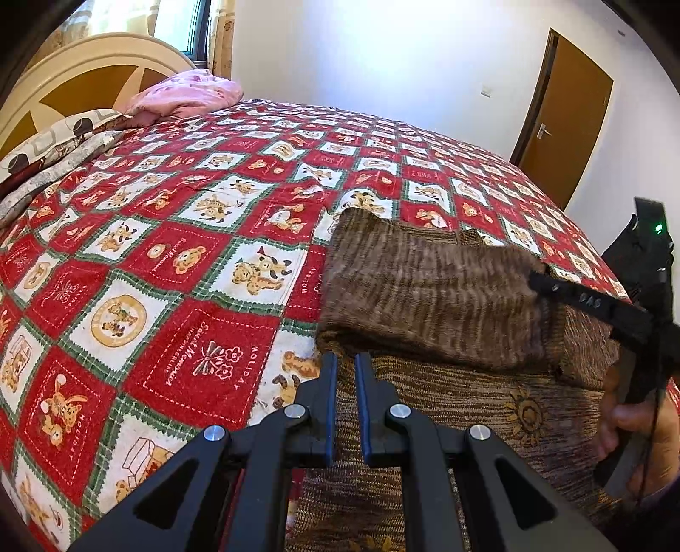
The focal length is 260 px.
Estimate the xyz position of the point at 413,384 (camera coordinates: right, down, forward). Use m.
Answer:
(0.045, 0.057, 0.155)

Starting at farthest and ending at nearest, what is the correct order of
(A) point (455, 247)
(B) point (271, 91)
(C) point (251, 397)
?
1. (B) point (271, 91)
2. (A) point (455, 247)
3. (C) point (251, 397)

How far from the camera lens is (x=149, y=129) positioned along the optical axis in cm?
57.5

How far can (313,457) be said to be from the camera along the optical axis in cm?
6.0

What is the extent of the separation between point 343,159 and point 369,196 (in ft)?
0.58

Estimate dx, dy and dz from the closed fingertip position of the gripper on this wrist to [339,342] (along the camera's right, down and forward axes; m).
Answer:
(-0.002, -0.003, 0.035)

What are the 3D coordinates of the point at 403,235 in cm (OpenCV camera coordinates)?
(6.3, -6.0, 26.1)

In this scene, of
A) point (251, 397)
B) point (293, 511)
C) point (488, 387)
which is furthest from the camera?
point (488, 387)

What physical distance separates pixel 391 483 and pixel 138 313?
207 mm

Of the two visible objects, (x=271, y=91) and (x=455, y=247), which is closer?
(x=455, y=247)

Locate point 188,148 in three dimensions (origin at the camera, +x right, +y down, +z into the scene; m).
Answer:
(-0.334, -0.314, 0.431)

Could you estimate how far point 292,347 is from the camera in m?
0.17

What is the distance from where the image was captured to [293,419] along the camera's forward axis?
0.226 ft

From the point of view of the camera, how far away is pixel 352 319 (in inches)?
6.38

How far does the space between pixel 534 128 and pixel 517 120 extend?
16.3 cm

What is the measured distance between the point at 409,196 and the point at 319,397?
1.168 feet

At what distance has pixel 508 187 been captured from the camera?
0.61 meters

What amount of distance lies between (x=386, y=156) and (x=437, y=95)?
1756 mm

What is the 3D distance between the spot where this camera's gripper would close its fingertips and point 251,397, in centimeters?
6.2

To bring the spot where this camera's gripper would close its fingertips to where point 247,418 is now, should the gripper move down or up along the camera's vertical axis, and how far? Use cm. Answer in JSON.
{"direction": "down", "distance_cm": 3.7}

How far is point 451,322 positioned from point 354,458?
4.77 inches

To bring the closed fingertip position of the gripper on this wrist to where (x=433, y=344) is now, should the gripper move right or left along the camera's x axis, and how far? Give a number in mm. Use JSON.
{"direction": "right", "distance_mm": 61}

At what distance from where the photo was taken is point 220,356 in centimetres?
15.7

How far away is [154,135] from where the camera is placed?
519 mm

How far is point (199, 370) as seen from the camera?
0.480ft

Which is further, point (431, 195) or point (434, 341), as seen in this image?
point (431, 195)

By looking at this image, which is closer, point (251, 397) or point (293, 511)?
point (293, 511)
